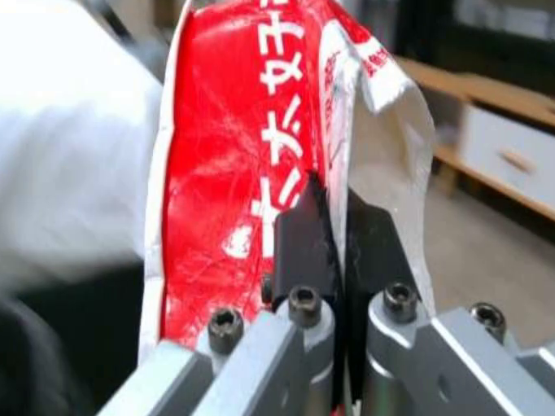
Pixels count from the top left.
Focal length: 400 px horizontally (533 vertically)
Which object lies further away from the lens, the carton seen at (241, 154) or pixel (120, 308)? Pixel (120, 308).
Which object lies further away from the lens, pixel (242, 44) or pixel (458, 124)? Pixel (458, 124).
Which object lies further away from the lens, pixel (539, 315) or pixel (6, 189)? Pixel (539, 315).
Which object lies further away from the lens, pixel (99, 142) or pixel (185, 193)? Pixel (99, 142).
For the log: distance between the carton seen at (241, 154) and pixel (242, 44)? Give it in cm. 3.6 cm.
